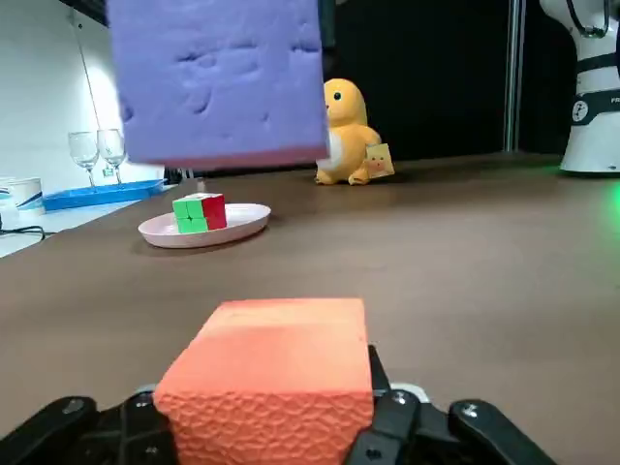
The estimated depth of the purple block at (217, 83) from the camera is 3.4 inches.
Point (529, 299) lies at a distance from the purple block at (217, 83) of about 10.2 inches.
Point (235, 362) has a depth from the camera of 4.2 inches.
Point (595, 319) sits 9.0 inches from the camera.
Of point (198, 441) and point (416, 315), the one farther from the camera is point (416, 315).
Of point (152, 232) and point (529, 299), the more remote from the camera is point (152, 232).
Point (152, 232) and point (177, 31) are 17.8 inches apart.
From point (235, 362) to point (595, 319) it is 9.1 inches.
